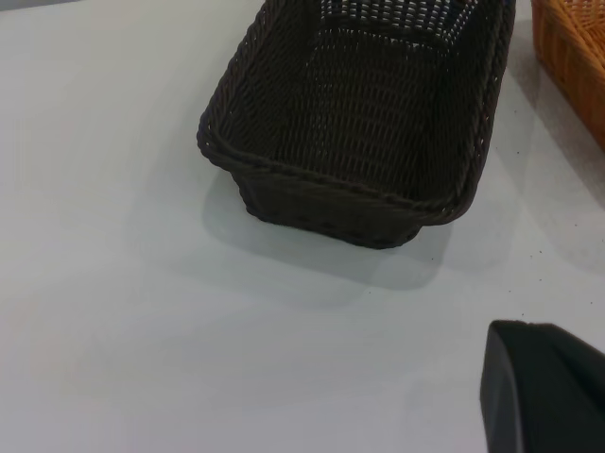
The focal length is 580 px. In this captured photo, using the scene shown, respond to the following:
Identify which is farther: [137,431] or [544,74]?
[544,74]

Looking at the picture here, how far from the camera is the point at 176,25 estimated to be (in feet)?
2.045

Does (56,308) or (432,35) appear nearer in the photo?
(56,308)

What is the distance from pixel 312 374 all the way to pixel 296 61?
0.297m

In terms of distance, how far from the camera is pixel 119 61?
58.9cm

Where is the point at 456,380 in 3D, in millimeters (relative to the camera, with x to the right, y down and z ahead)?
(105, 105, 415)

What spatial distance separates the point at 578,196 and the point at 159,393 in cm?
38.3

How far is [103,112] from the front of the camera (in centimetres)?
55.0

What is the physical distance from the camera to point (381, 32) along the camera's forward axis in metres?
0.598

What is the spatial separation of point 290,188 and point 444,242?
15.3 cm

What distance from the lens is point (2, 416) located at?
15.44 inches

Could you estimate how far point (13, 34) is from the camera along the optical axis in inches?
23.94

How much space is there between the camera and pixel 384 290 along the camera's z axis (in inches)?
17.85

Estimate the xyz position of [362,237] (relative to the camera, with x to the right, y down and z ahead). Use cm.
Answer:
(4.3, 0.3, 45.9)

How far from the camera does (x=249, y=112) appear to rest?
46.2 cm

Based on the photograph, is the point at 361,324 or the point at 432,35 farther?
the point at 432,35

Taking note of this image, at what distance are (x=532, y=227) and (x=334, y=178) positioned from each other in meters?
0.200

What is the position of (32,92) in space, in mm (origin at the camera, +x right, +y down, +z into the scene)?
(-265, -136, 562)

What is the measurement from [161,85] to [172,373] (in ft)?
0.976

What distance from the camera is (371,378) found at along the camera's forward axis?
414mm

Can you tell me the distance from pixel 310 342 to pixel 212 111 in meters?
0.182
